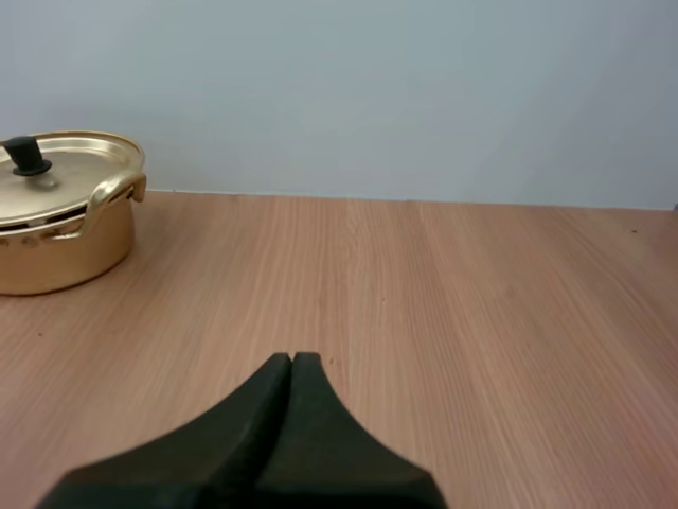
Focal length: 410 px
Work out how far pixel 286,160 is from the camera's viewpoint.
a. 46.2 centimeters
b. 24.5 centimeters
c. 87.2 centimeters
a.
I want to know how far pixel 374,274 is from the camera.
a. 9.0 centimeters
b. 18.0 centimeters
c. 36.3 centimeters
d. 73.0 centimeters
c.
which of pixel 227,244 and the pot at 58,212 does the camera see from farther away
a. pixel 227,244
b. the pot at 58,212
a.
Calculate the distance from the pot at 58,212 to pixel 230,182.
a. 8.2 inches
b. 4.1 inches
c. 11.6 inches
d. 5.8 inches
a.
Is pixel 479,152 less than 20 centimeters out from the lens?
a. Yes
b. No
b.
